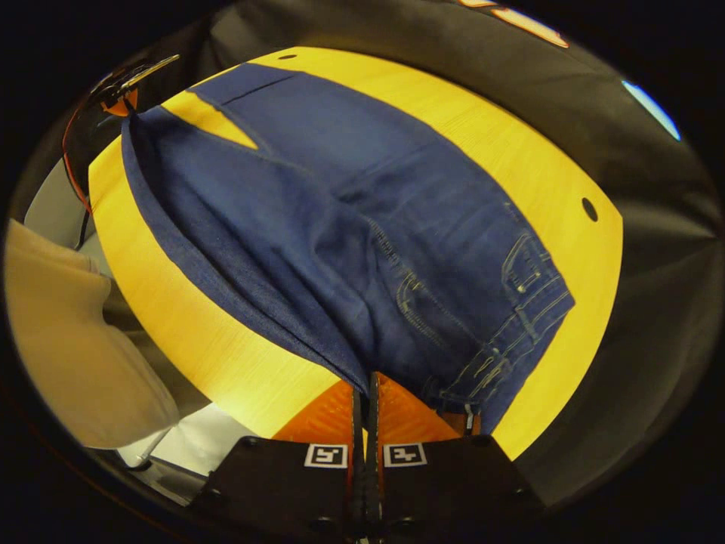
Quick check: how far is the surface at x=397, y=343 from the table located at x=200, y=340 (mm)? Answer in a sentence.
Measured point to point, the surface at x=397, y=343 and the table located at x=200, y=340 are 251 millimetres apart.

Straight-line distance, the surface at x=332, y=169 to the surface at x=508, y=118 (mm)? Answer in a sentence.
The 3D distance between the surface at x=332, y=169 and the surface at x=508, y=118 comes to 455 millimetres.

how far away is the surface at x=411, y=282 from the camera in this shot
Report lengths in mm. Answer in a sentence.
Seen from the camera, the surface at x=411, y=282 lies at a depth of 237 millimetres.

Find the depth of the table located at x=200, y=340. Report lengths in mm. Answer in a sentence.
Seen from the camera, the table located at x=200, y=340 lies at a depth of 256 millimetres.

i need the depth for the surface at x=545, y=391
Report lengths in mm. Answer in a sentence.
From the viewpoint of this photo, the surface at x=545, y=391 is 242 millimetres away.

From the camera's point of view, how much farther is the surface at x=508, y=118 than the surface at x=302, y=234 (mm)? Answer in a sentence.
From the viewpoint, the surface at x=508, y=118 is farther than the surface at x=302, y=234 by approximately 130 millimetres.

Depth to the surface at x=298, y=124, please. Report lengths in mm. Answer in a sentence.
Seen from the camera, the surface at x=298, y=124 lies at a depth of 272 millimetres.

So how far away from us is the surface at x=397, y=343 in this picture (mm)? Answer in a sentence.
The camera sees the surface at x=397, y=343 at a depth of 215 millimetres.

